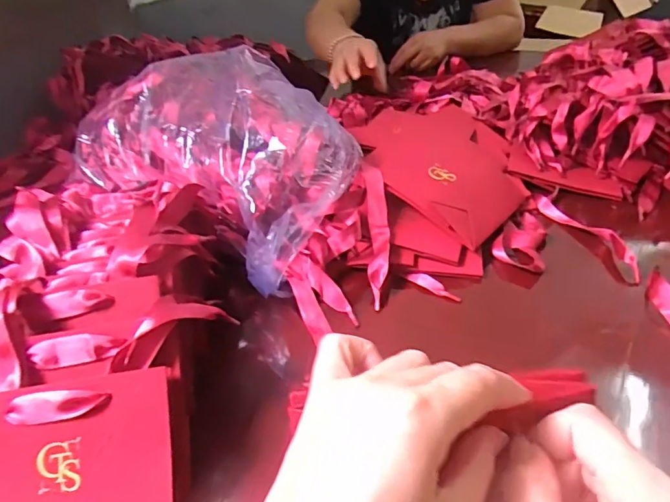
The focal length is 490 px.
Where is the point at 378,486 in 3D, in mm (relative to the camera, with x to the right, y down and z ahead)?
(14, 76, 157)

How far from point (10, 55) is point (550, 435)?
4.054 ft

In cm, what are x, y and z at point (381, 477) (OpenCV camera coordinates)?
(1.5, 7.3, 15.8)

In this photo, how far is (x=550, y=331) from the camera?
42.6 cm

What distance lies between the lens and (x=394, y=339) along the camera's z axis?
43.0cm

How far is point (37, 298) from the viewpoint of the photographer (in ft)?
1.235

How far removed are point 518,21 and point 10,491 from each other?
4.091ft

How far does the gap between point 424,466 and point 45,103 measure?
94.4 centimetres

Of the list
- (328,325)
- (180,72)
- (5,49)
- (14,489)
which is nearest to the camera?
(14,489)

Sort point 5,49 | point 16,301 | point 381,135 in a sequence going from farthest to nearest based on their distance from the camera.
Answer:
point 5,49
point 381,135
point 16,301

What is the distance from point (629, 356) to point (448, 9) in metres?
1.002

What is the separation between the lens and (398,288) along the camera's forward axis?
1.636ft

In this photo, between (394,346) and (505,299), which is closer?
(394,346)

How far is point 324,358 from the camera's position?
0.221m

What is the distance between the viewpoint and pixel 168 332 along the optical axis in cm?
34.6

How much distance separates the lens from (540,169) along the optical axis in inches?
24.88

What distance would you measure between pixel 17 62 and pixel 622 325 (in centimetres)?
120.5

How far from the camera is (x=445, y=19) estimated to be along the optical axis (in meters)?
1.163

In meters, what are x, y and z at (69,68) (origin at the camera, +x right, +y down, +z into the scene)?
(-0.446, -0.307, 0.821)

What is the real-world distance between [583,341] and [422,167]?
0.262 meters

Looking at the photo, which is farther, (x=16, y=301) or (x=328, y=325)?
(x=328, y=325)

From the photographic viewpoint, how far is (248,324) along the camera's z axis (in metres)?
0.595
